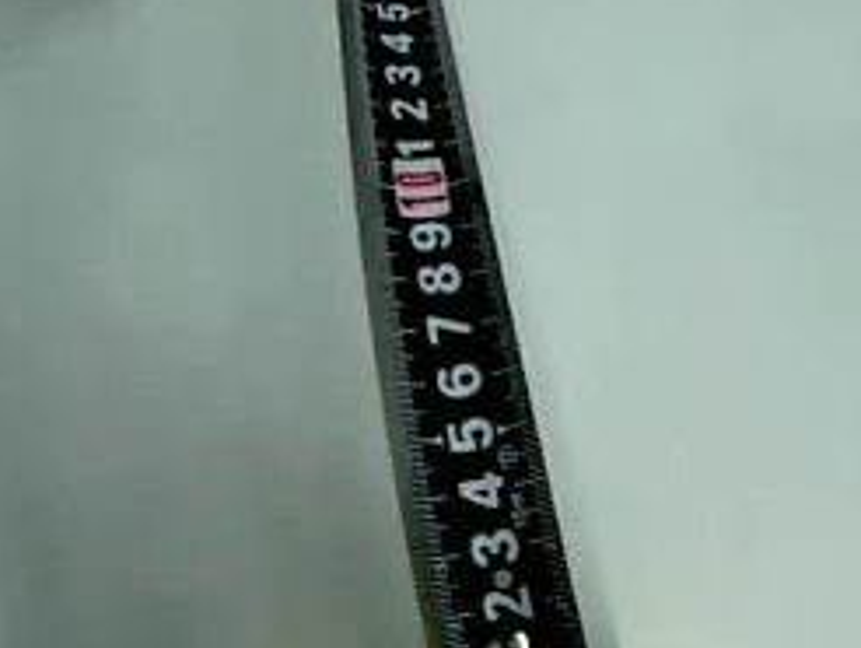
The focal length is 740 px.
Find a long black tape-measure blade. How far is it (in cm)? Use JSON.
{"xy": [467, 443], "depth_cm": 11.7}
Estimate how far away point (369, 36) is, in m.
0.14
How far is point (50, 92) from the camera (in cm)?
16.7
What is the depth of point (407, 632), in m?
0.13
